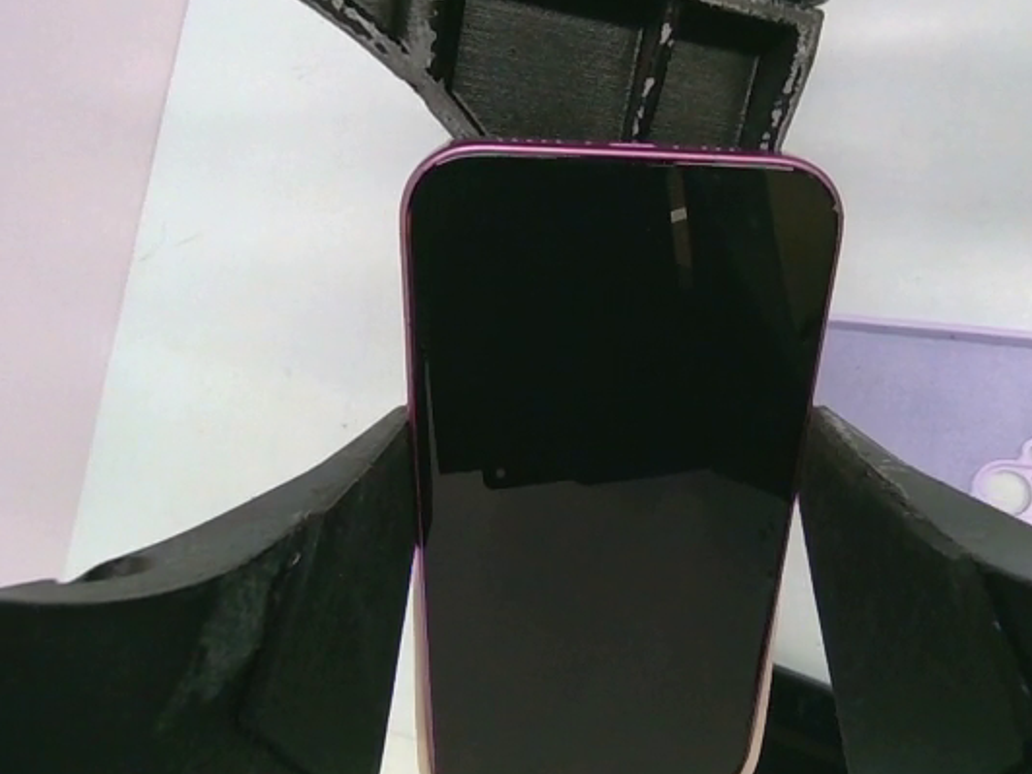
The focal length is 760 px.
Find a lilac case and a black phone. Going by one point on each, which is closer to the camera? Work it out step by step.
Lilac case: pixel (1003, 414), depth ≈ 28.0 cm
Black phone: pixel (615, 301), depth ≈ 12.6 cm
Compare the depths: 12.6 < 28.0
Closer to the camera: black phone
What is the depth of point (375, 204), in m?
0.438
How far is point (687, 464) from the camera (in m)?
0.138
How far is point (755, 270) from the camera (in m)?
0.127
